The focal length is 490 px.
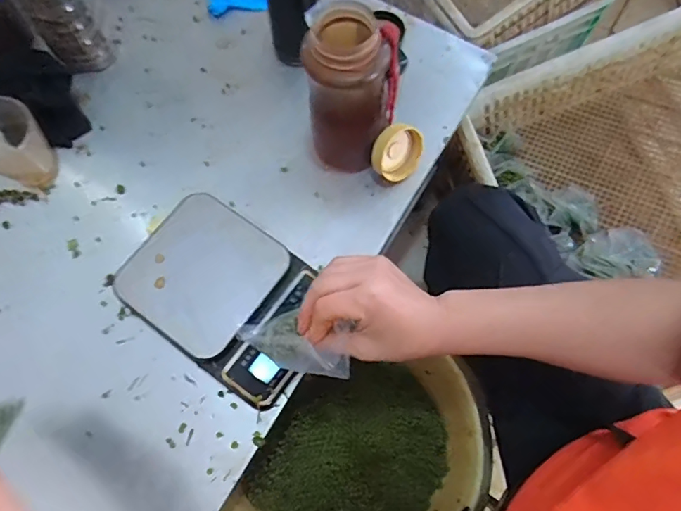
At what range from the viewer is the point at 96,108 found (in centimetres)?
64.2

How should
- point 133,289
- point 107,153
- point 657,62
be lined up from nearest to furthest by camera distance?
1. point 133,289
2. point 107,153
3. point 657,62

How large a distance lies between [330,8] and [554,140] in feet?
2.00

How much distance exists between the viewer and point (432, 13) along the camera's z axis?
2.893 feet

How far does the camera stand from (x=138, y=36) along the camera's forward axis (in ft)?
2.24

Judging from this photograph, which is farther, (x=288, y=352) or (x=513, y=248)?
(x=513, y=248)

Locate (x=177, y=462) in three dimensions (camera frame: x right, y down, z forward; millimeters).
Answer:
(-168, 214, 502)

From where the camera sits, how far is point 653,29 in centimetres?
76.3

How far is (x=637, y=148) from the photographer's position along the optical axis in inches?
34.40

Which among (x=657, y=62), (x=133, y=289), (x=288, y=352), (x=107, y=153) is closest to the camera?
(x=288, y=352)

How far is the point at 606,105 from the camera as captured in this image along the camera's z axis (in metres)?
0.89

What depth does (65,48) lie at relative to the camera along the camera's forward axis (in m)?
0.61

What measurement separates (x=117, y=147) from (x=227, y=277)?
25.7 centimetres

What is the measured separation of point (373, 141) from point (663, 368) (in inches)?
14.35

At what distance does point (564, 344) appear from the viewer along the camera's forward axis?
0.39 m

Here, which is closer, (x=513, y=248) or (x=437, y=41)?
(x=513, y=248)

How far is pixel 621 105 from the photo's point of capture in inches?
34.62

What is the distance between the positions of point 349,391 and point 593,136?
644mm

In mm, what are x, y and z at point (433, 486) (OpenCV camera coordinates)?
(126, 311, 657)

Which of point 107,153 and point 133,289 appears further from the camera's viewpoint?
point 107,153

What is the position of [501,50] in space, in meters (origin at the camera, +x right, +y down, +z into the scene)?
(0.302, -0.383, 0.909)

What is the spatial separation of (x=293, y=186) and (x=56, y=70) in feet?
1.09

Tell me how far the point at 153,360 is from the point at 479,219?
0.40 m
